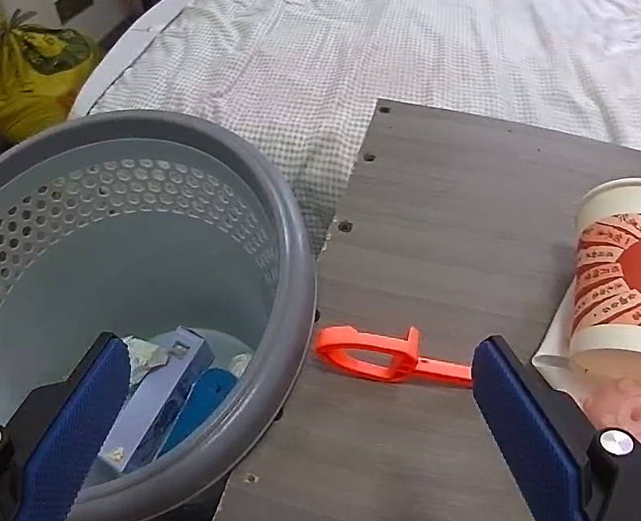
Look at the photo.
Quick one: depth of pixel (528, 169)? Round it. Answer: Approx. 0.29 m
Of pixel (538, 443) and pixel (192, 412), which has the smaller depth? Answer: Pixel (538, 443)
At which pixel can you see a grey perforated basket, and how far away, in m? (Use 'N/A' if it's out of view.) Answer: (301, 248), 0.24 m
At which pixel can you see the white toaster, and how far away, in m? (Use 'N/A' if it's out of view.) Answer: N/A
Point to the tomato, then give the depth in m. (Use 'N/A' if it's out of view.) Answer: N/A
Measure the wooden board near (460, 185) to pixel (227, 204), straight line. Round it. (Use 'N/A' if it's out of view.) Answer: Approx. 0.15 m
